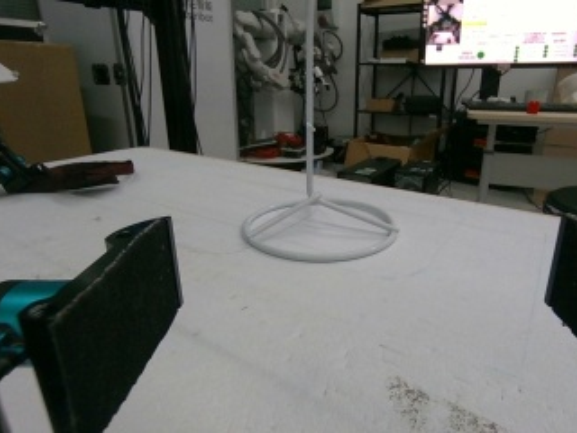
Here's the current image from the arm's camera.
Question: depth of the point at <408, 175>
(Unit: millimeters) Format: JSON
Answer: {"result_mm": 1791}

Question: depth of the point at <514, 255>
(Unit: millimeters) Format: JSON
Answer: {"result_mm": 290}

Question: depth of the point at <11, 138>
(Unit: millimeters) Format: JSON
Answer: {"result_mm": 1775}

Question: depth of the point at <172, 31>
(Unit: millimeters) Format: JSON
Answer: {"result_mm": 1416}

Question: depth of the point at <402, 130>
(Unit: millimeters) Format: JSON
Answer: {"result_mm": 3390}

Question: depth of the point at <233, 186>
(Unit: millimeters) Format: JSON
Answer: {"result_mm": 486}

